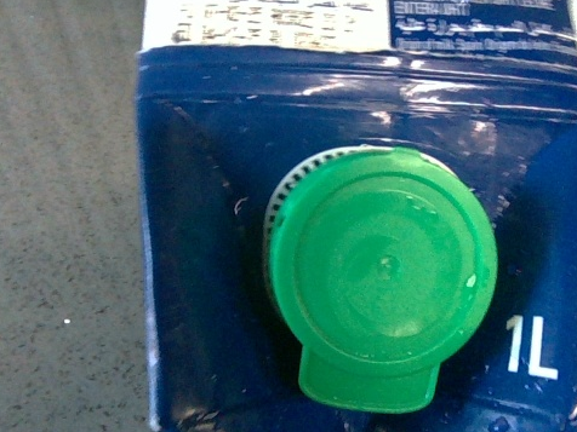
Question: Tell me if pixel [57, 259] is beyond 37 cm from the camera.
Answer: No

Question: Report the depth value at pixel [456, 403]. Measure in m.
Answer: About 0.068 m from the camera.

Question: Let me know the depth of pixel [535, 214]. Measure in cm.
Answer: It's roughly 6.9 cm from the lens.

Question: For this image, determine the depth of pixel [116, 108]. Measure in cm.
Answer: I'd say 37.0 cm.

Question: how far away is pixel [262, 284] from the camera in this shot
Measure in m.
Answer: Looks like 0.066 m.

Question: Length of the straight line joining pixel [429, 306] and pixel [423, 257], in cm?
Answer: Looks like 0.6 cm.

